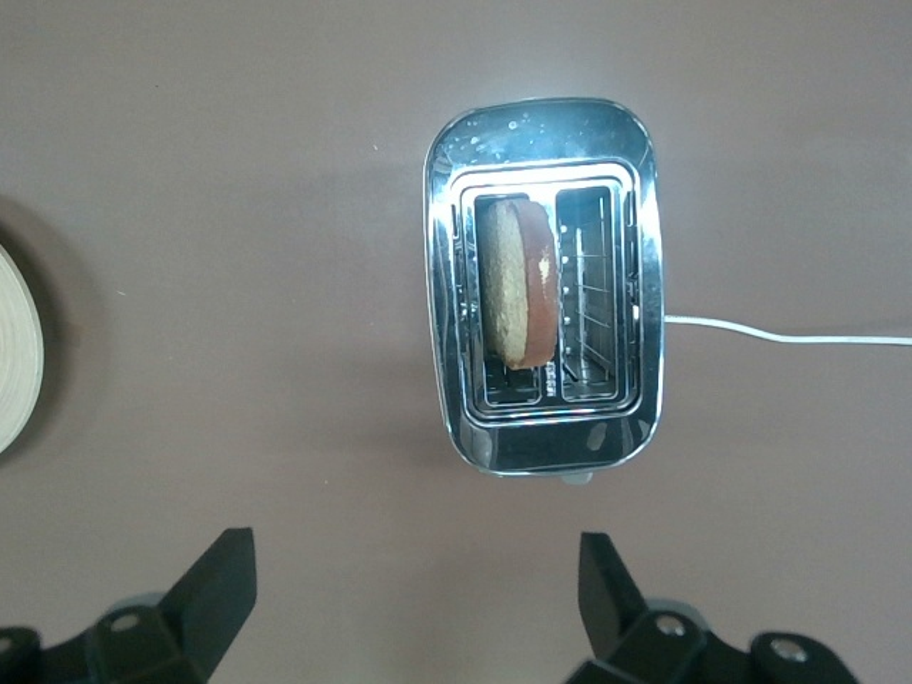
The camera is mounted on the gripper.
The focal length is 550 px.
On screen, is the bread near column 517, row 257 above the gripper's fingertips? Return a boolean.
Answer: True.
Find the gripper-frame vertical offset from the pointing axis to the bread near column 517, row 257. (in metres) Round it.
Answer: Up by 0.09 metres.
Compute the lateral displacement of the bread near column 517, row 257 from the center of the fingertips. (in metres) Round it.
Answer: Right by 0.05 metres.
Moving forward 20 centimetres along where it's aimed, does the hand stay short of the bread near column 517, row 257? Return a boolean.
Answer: False
